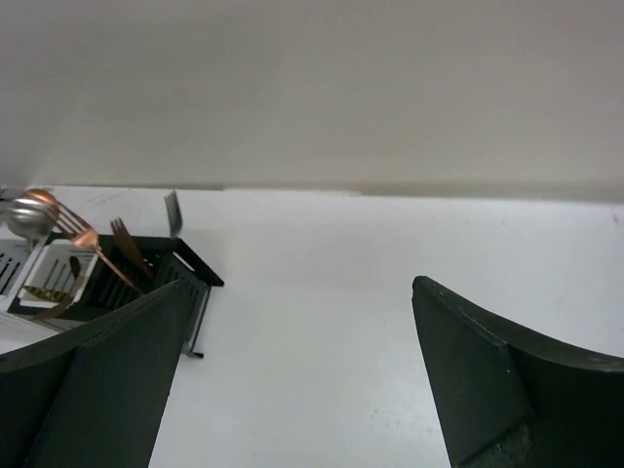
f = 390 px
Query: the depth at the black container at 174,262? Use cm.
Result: 43.0 cm
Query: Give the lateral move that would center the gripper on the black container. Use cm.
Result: 15.0 cm left
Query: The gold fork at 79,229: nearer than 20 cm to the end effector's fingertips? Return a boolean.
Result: false
